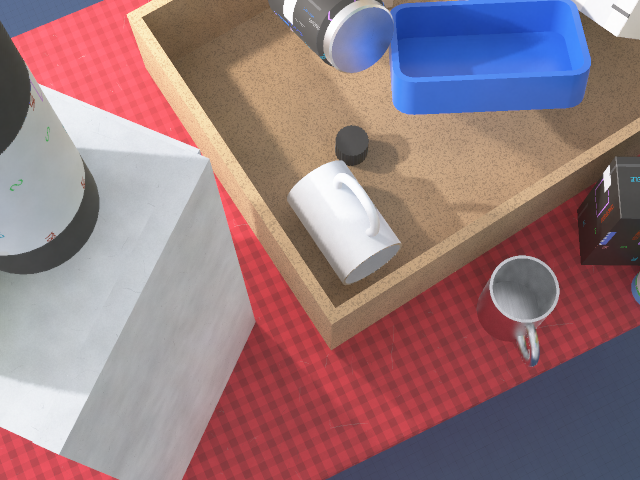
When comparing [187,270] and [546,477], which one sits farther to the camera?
[546,477]

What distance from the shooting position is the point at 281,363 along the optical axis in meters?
1.05

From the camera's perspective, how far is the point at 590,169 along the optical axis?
102.9 centimetres

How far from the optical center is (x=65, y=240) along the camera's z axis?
592 millimetres

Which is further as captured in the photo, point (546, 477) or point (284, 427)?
point (546, 477)

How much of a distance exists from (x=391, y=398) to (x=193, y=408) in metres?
0.23

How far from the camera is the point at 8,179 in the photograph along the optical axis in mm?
492

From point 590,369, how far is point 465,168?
0.96 metres

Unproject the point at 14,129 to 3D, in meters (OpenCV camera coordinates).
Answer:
(-0.145, -0.052, 0.469)

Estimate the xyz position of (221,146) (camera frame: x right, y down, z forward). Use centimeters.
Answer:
(-10.0, -9.5, 99.9)

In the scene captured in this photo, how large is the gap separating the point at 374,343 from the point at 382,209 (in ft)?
0.50

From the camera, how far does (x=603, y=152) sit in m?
1.00

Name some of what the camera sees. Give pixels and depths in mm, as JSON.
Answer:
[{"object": "jar", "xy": [340, 29], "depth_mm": 967}, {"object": "tray", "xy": [487, 50], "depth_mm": 1062}]

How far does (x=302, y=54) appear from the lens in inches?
45.78

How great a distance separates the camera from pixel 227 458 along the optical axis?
1.02m

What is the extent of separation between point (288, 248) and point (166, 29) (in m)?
0.31

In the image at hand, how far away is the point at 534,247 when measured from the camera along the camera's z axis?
1.09 meters

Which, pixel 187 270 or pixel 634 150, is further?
pixel 634 150
